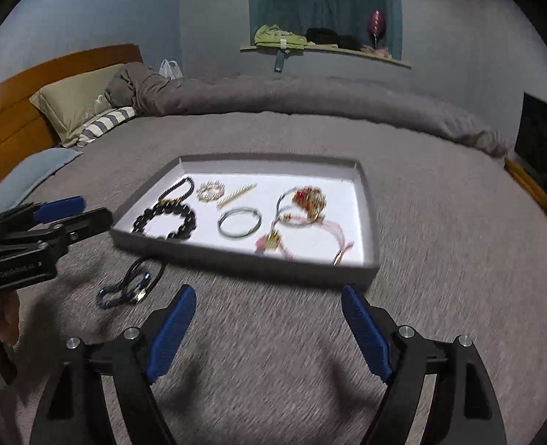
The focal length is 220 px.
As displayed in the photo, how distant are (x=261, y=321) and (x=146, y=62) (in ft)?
6.788

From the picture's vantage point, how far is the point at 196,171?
0.359 m

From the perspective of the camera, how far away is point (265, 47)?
1634mm

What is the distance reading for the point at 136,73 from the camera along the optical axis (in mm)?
775

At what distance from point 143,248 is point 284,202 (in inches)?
7.00

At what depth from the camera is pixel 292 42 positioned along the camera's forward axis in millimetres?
1537

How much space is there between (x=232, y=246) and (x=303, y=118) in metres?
0.531

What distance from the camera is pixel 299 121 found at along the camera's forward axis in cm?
59.1

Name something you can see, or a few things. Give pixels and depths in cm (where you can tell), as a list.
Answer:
- wide bed [433,217]: 25.5 cm
- wooden headboard [15,106]
- olive pillow [76,96]

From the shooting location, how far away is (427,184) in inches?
12.77

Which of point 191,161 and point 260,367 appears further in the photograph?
point 191,161

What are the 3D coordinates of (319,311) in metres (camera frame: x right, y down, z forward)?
(0.037, 0.071, 0.166)

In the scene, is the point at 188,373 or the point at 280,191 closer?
the point at 188,373

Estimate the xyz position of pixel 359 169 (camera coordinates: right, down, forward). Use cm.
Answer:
(11.7, -7.2, 28.3)

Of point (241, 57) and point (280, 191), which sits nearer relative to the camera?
point (280, 191)

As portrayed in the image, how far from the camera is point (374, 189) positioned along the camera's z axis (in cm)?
31.0

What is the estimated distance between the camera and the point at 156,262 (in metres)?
0.211

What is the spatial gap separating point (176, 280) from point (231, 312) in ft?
0.218
